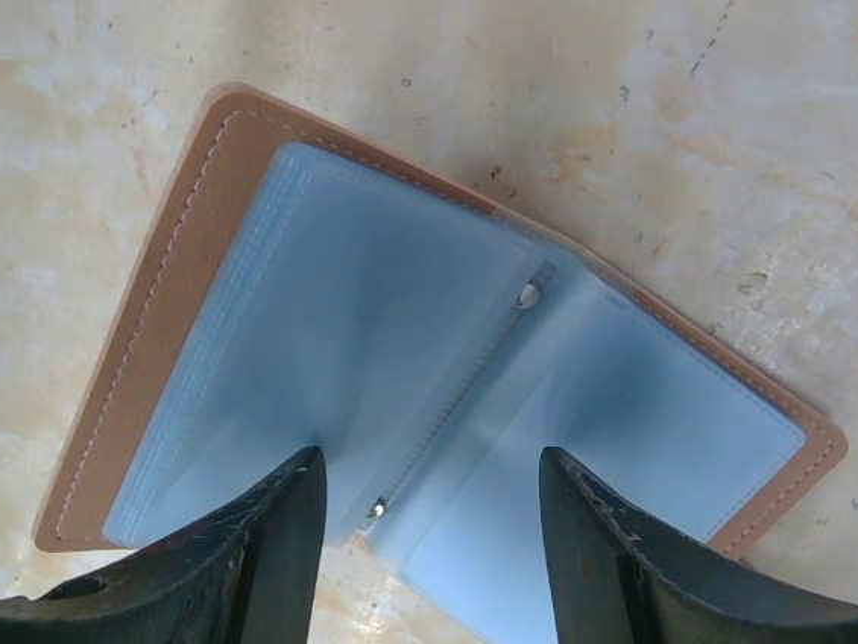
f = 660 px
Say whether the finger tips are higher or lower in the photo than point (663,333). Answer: lower
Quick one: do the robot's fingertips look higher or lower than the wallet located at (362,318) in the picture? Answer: lower
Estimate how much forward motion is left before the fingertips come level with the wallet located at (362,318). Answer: ~7 millimeters
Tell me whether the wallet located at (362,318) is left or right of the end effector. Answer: left
